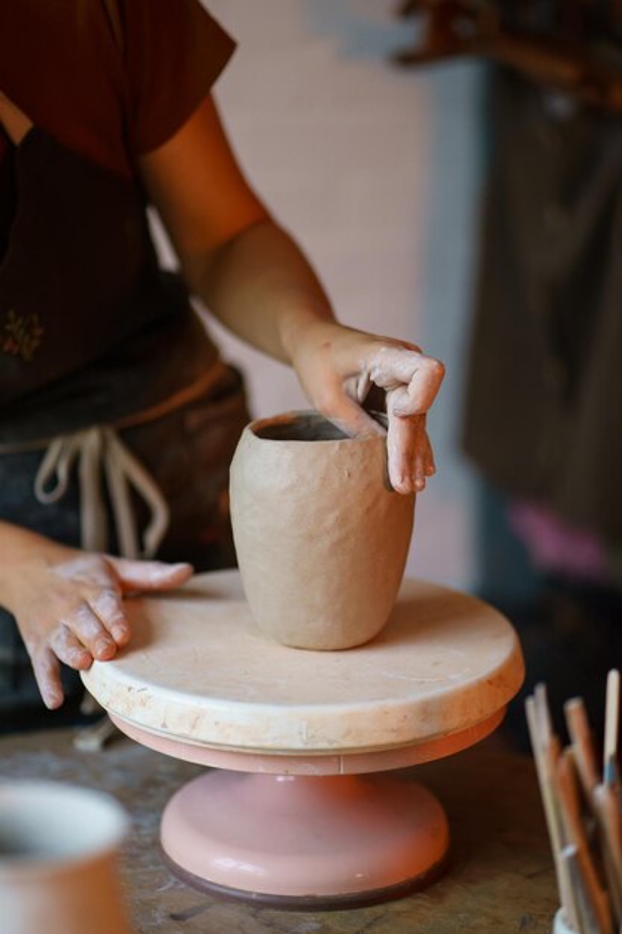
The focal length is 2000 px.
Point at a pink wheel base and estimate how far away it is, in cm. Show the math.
Location: (305, 837)
Edges: (161, 834), (448, 843)
Size in the image = sqrt((448 - 161)^2 + (843 - 834)^2) = 287 px
Real size: about 19.8 cm
Depth = focal length * real size / size in the image = 2000 * 19.8 / 287 = 138.0 cm
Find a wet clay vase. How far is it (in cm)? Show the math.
Location: (316, 531)
Edges: (293, 412), (340, 648)
Size in the image = sqrt((340 - 293)^2 + (648 - 412)^2) = 241 px
Real size: about 16.4 cm
Depth = focal length * real size / size in the image = 2000 * 16.4 / 241 = 136.1 cm
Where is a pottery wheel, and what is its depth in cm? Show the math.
Location: (306, 736)
Edges: (127, 733), (497, 724)
Size in the image = sqrt((497 - 127)^2 + (733 - 724)^2) = 370 px
Real size: about 25.1 cm
Depth = focal length * real size / size in the image = 2000 * 25.1 / 370 = 135.7 cm
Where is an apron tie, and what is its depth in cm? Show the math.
Location: (118, 487)
Edges: (55, 437), (157, 549)
Size in the image = sqrt((157 - 55)^2 + (549 - 437)^2) = 151 px
Real size: about 12.2 cm
Depth = focal length * real size / size in the image = 2000 * 12.2 / 151 = 161.6 cm
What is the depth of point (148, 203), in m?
1.654
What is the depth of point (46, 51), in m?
1.478
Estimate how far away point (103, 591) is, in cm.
141.4
